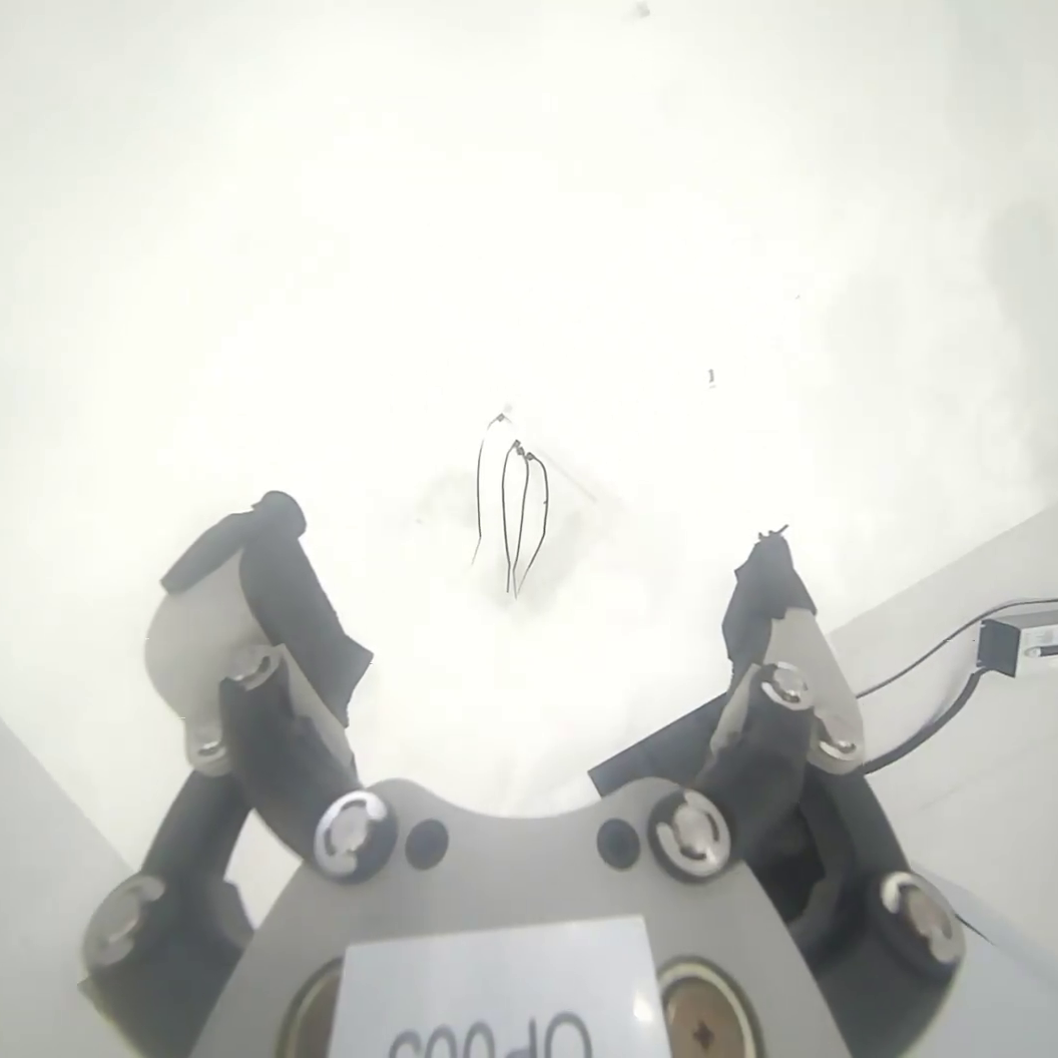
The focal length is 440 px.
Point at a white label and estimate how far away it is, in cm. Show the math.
Position in the image: (573, 990)
Edges: (341, 987), (657, 987)
Span in pixels = 657 - 341 = 316 px
Physical span ≈ 3.4 cm
Distance = focal length × physical span / span in pixels = 440 × 3.4 / 316 = 4.7 cm
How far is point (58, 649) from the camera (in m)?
0.264
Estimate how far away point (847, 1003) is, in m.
0.059
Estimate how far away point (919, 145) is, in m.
0.292
